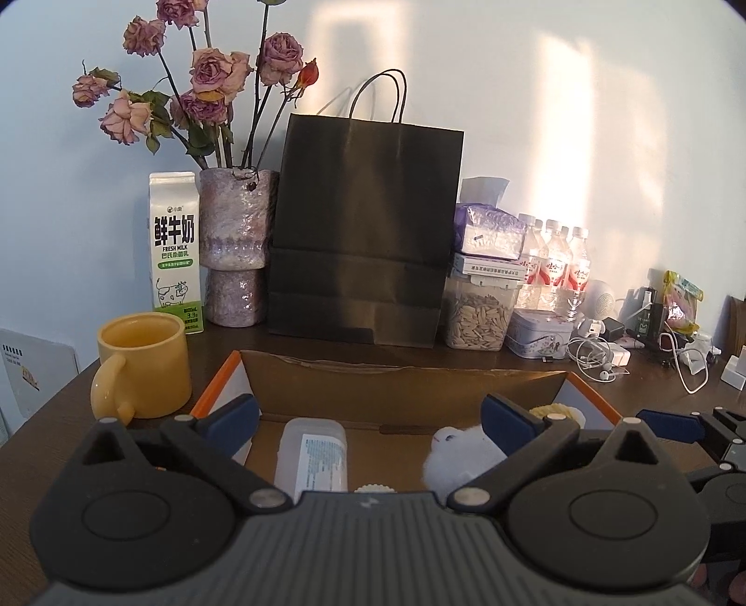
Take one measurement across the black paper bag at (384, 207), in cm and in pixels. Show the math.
Real size ≈ 25.1 cm
Edges: (277, 195), (453, 215)
Apparent size = sqrt((453 - 277)^2 + (215 - 195)^2) = 177 px
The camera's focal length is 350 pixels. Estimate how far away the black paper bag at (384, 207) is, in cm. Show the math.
Depth = focal length * real size / apparent size = 350 * 25.1 / 177 = 49.6 cm
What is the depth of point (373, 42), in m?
0.483
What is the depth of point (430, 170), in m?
0.458
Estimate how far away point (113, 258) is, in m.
0.575
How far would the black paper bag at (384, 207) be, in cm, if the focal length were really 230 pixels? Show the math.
Depth = focal length * real size / apparent size = 230 * 25.1 / 177 = 32.6 cm
